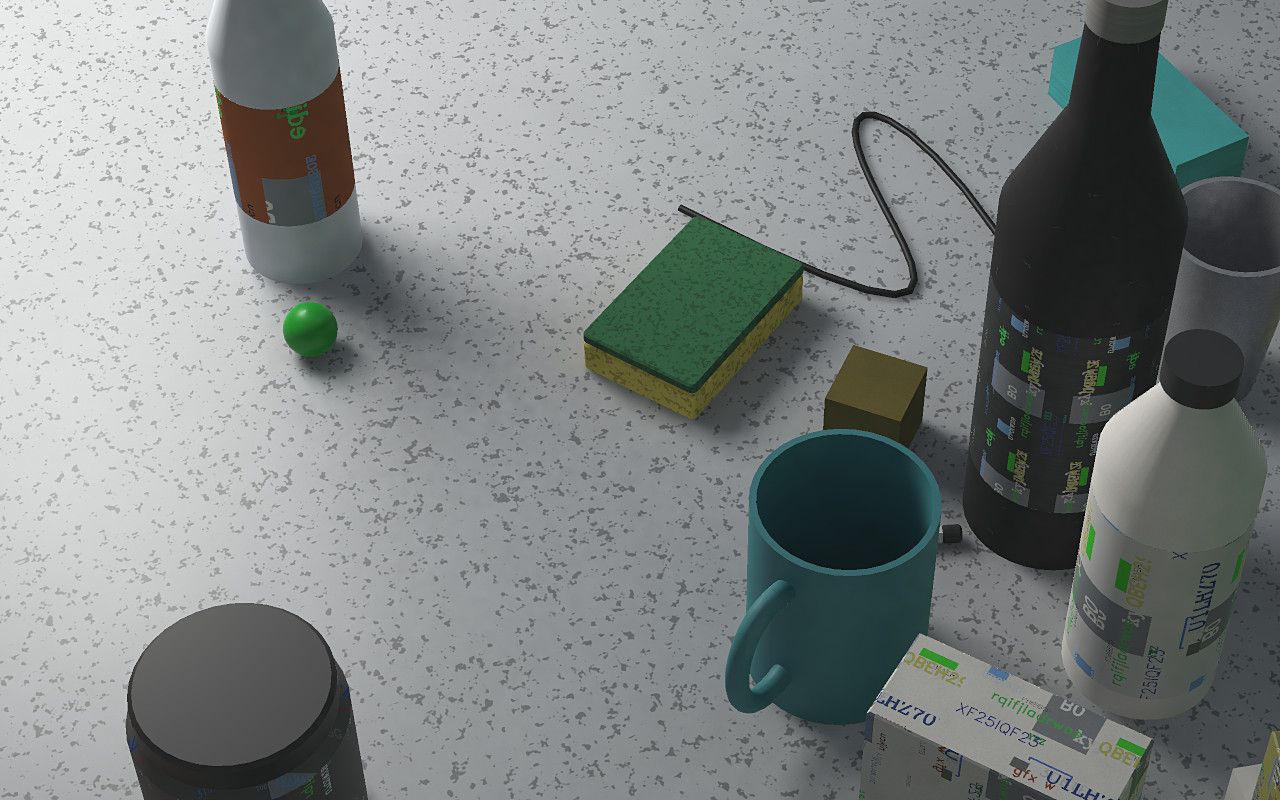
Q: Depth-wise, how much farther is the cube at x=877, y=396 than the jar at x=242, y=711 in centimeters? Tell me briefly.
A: Something like 19.0 cm.
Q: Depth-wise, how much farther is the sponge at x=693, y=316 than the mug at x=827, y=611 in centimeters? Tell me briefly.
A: Something like 18.8 cm.
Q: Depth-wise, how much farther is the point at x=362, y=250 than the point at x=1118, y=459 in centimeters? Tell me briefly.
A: Something like 28.9 cm.
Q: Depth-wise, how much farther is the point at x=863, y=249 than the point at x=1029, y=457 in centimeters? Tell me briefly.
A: Something like 19.1 cm.
